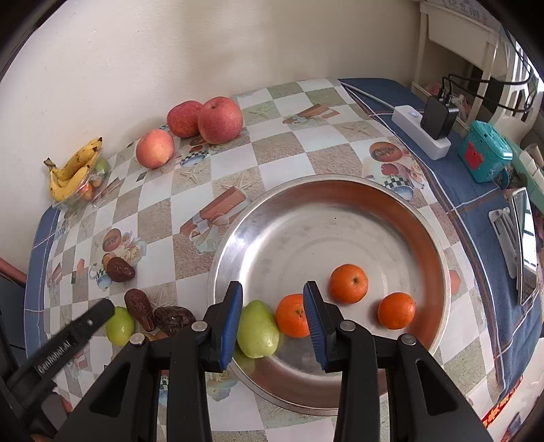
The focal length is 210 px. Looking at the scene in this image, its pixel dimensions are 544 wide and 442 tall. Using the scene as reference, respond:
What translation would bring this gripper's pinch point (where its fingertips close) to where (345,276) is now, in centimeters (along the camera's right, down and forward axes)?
(6.2, 0.0, 3.7)

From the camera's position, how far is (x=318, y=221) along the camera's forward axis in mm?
222

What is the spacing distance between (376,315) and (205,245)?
0.651ft

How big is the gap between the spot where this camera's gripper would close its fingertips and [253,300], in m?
0.060

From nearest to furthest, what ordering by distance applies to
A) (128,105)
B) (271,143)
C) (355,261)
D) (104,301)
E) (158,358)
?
(158,358), (104,301), (355,261), (271,143), (128,105)

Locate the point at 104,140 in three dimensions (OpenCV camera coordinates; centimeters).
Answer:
(-41.0, -22.9, 35.5)

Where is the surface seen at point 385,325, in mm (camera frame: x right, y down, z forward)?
(101, 81, 152)

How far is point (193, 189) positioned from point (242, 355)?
0.701 feet

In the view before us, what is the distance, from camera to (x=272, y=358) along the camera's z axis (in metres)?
0.167

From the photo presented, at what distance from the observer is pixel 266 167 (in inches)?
10.16

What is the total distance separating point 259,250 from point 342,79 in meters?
0.435

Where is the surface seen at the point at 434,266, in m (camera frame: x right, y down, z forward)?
(0.158, 0.032, 0.155)

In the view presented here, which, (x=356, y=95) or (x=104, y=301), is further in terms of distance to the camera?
(x=356, y=95)

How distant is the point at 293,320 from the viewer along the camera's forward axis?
155 mm

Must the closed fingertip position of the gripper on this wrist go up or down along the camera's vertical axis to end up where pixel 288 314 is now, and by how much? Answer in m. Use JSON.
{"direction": "down", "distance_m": 0.028}

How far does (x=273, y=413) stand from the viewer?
0.470ft

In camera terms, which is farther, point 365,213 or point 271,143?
point 271,143

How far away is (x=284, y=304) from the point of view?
16.5cm

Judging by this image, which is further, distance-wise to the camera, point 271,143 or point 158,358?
point 271,143

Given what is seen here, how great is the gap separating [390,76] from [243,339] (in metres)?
0.628

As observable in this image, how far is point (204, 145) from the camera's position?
1.046 feet

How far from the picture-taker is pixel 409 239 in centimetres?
18.2

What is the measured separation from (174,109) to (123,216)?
20.6 centimetres

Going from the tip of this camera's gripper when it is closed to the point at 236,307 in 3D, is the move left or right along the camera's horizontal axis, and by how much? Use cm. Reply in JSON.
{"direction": "left", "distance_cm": 1.9}

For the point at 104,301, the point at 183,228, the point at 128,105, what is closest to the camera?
the point at 104,301

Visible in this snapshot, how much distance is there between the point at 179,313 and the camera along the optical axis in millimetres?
174

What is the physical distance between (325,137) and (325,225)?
13.7 centimetres
